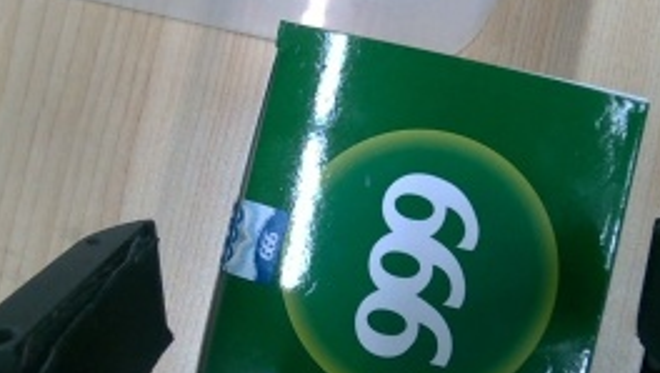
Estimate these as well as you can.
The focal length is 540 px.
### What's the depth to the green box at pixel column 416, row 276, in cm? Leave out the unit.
10.4

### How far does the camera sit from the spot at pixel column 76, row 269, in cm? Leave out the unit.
7.6

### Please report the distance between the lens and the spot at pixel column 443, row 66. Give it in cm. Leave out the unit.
10.7

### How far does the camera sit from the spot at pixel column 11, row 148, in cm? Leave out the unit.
19.4

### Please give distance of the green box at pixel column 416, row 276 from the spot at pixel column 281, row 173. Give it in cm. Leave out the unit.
3.3

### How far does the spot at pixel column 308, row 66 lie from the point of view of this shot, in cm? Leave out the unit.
10.9

